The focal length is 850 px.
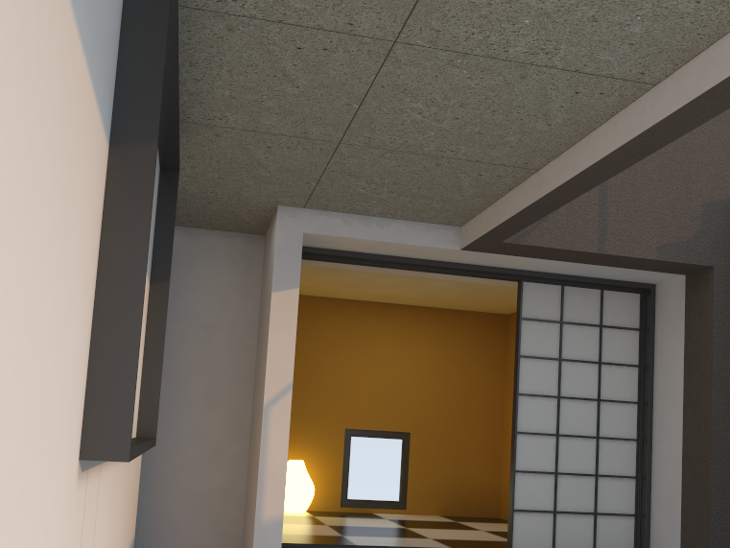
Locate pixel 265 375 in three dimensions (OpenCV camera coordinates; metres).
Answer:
(-0.58, 0.59, 4.92)

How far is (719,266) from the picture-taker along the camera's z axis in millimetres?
5303

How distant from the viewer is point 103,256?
1934 mm

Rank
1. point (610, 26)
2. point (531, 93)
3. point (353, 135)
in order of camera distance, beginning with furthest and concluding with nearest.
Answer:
point (353, 135) > point (531, 93) > point (610, 26)

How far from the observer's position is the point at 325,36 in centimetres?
296

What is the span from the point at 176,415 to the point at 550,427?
8.25 ft

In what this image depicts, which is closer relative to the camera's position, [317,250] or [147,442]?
[147,442]

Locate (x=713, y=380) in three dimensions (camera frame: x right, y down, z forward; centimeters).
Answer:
(215, 66, 516)

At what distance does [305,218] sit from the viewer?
512 cm

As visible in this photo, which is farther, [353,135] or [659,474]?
[659,474]

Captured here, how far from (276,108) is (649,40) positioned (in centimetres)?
152

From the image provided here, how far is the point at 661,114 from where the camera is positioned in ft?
10.1

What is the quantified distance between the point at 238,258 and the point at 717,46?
12.1ft

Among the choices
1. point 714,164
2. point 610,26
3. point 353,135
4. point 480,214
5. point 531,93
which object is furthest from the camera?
point 714,164

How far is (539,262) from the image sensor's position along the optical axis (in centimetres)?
550

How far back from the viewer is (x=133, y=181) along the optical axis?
6.50ft

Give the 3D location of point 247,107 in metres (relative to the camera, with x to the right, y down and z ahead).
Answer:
(-0.49, -0.69, 3.63)

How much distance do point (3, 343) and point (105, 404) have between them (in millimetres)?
897

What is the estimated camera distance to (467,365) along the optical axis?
27.8 feet

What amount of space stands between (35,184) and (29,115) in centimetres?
10

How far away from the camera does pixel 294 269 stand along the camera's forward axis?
505 centimetres

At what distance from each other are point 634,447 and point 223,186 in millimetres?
3327

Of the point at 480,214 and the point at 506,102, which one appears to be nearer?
the point at 506,102
